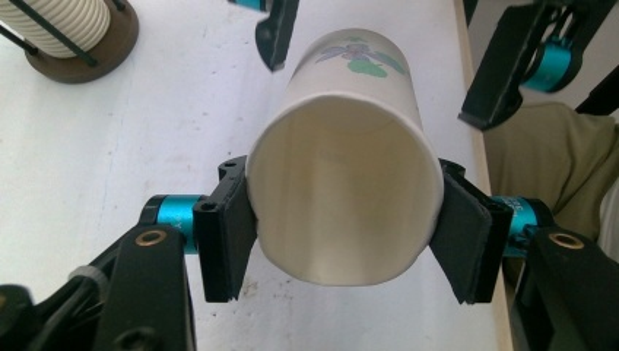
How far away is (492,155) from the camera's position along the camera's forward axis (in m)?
0.34

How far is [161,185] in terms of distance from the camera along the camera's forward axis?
26.1 cm

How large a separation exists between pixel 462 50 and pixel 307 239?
10.18 inches

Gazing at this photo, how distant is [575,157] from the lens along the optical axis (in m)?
0.32

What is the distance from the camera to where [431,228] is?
0.297 ft

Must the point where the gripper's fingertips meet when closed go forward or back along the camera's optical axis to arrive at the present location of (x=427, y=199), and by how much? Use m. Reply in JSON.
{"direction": "back", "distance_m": 0.025}

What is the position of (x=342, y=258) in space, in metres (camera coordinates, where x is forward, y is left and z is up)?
(0.104, -0.011, -0.027)

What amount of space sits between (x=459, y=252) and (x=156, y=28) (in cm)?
33.9

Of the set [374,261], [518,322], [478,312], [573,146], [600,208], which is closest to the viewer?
[518,322]

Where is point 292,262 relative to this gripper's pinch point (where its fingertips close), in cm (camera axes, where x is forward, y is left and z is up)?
(-1.3, 1.5, -2.0)

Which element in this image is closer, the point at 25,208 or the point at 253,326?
the point at 253,326

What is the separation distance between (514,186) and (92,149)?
409 millimetres

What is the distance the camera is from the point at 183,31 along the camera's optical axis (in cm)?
30.7

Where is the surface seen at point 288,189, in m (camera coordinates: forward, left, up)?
(0.103, 0.007, -0.004)

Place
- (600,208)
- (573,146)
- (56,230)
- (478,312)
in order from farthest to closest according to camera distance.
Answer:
(573,146) → (600,208) → (56,230) → (478,312)

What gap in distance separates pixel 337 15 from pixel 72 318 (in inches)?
12.15

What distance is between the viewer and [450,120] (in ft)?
0.86

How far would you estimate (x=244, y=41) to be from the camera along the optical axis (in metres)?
0.30

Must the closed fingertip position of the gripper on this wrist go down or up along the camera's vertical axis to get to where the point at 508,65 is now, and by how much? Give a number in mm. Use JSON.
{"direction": "up", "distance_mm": 45}

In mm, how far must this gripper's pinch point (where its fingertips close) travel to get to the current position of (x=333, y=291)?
137

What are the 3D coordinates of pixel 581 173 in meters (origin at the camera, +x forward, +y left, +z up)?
(0.318, -0.275, 0.002)

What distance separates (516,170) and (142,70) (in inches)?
15.22

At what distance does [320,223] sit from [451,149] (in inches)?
7.29

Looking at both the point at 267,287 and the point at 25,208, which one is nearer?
the point at 267,287

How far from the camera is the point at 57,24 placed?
0.26 meters

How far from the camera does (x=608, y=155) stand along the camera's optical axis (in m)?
0.32

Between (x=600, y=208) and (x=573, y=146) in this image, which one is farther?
(x=573, y=146)
